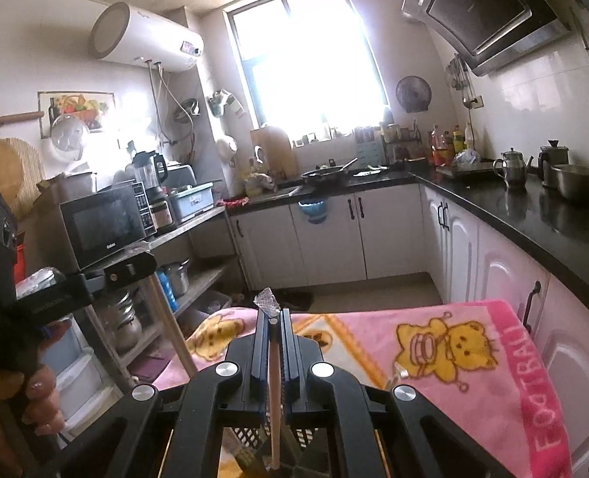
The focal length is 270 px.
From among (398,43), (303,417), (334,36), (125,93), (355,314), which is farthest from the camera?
(334,36)

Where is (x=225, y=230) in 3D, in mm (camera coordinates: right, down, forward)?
(-468, -63, 1780)

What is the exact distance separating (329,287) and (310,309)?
0.754 ft

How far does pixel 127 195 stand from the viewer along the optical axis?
3.224 ft

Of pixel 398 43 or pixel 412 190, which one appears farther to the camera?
pixel 398 43

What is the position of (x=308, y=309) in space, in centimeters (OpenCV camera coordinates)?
(9.4, 45.2, 166.4)

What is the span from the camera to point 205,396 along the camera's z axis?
62 mm

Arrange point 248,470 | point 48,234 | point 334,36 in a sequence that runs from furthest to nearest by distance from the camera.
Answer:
point 334,36
point 48,234
point 248,470

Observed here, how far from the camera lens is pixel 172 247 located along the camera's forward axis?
1.701 m

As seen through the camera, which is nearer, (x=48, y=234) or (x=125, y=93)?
(x=48, y=234)

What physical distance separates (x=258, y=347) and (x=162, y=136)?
2.012m

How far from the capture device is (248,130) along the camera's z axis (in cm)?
207.6

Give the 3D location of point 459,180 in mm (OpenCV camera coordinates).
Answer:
(706, -254, 963)

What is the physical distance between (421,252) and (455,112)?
45.29 inches

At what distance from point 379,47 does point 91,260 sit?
2.322 m

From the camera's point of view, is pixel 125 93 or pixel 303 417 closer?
pixel 303 417

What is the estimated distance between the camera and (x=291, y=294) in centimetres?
186.0

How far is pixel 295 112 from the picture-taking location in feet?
6.778

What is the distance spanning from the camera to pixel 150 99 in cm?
150.6

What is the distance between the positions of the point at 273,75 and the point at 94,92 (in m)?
1.470

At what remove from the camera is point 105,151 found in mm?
1204

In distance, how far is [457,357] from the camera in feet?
1.261

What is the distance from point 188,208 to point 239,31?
1.874 m
